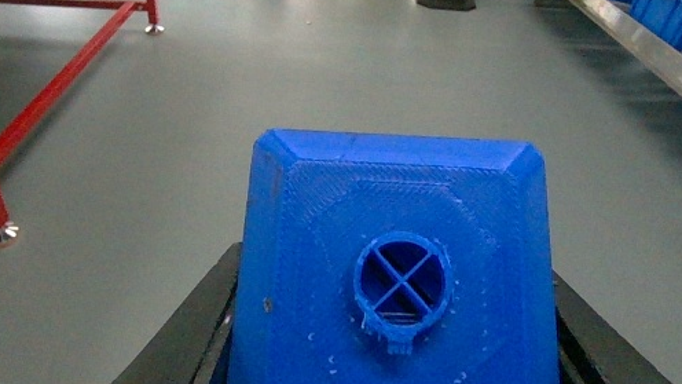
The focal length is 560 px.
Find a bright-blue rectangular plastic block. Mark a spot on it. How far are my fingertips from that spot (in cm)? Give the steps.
Where the fingertips would meet: at (384, 251), depth ~ 10.0 cm
Bright-blue rectangular plastic block: at (395, 314), depth ~ 6.5 cm
Ahead = object depth - fingertip depth = 6.5 - 10.0 = -3.5 cm
Right of the fingertips ~ -0.2 cm
Down from the fingertips ~ 0.0 cm
Total distance = sqrt(ahead**2 + right**2 + down**2) = sqrt((-3.5)**2 + (-0.2)**2 + 0.0**2) = 3.5 cm
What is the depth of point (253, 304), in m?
0.07
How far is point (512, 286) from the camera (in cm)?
6.9
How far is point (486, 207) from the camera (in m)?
0.07
